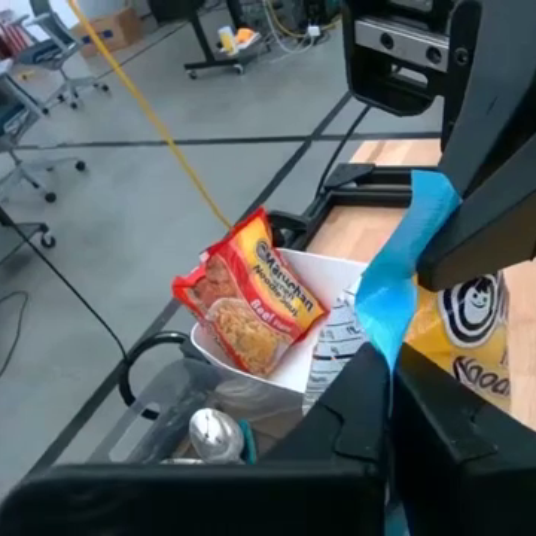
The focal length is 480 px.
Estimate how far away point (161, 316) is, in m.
2.00
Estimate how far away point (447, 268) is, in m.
0.11
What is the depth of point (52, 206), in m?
3.13
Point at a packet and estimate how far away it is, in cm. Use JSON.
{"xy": [243, 292], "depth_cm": 45.3}
